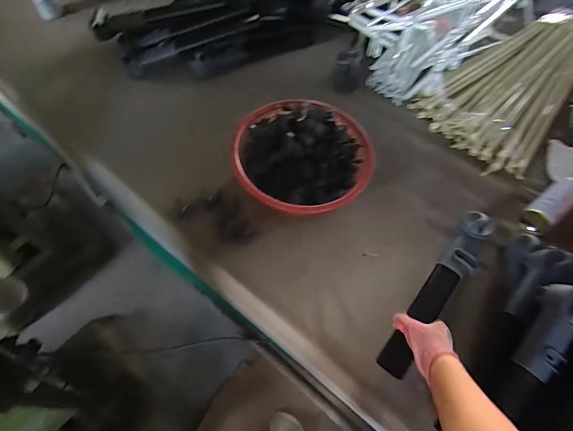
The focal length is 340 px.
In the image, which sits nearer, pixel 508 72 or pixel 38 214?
pixel 508 72

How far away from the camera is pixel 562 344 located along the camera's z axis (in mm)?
542

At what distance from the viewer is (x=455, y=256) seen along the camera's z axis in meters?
0.68

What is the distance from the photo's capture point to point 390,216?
779mm

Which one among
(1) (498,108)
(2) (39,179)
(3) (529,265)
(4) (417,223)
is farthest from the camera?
(2) (39,179)

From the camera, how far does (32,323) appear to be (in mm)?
1300

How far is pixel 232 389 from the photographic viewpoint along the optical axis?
123.3cm

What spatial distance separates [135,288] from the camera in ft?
4.94

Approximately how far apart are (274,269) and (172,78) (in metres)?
0.63

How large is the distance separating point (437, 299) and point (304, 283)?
10.00 inches

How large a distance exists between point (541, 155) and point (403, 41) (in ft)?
1.58

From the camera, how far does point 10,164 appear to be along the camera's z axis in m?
1.55

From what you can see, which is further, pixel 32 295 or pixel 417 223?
pixel 32 295

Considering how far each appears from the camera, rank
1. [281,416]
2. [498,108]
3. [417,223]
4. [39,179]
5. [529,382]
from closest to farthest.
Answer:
[529,382] < [417,223] < [498,108] < [281,416] < [39,179]

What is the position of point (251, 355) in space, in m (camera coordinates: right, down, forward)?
(-0.135, 0.529, 1.303)

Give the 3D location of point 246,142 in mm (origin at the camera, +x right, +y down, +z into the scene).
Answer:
(-88, -159, 749)

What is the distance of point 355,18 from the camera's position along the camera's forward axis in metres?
1.08

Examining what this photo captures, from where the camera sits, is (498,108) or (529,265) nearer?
(529,265)

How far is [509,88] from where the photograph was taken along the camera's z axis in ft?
3.12

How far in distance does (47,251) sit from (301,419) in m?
1.15

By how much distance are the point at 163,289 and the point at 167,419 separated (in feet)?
1.96

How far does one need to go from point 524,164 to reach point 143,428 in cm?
129.2

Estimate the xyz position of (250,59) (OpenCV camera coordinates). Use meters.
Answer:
(-0.103, -0.441, 0.974)
